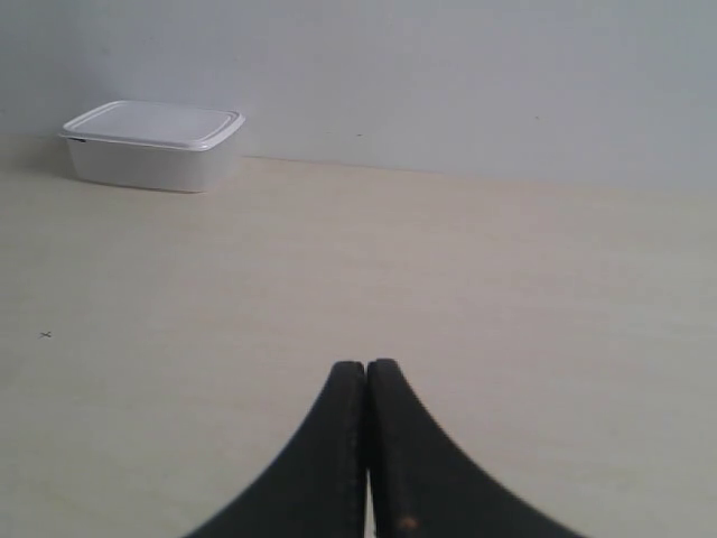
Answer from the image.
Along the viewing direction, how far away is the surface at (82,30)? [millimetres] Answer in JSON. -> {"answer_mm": 671}
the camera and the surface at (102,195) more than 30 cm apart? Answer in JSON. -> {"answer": true}
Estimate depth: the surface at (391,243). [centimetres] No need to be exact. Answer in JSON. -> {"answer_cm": 55}
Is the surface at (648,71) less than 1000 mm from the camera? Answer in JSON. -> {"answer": true}
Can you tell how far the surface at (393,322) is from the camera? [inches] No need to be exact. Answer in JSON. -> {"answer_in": 17}
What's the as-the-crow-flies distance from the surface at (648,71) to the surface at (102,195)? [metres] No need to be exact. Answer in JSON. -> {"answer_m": 0.60}
